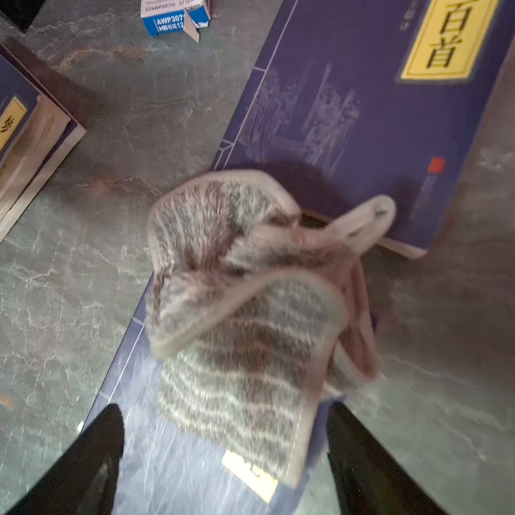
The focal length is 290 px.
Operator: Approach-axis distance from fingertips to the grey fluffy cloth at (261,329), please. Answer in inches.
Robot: About 1.8 in
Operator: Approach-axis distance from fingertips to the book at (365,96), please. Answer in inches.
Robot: About 4.9 in
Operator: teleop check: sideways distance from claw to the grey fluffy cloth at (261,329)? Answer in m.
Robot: Right: 0.017 m
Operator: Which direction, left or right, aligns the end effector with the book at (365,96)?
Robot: Right
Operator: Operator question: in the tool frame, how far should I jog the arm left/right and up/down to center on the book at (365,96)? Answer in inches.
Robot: Right: 3.1 in / up: 3.5 in
